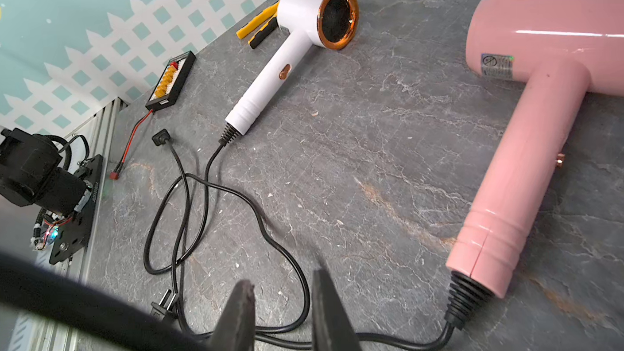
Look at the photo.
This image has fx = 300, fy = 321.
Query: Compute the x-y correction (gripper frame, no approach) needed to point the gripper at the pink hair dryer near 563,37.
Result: 8.0 in to the right, then 2.0 in up
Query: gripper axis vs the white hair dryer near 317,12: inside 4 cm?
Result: no
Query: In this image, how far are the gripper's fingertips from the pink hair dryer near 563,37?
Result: 10.4 in
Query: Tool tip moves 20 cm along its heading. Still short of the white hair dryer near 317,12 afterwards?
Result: yes
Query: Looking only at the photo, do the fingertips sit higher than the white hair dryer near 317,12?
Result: no
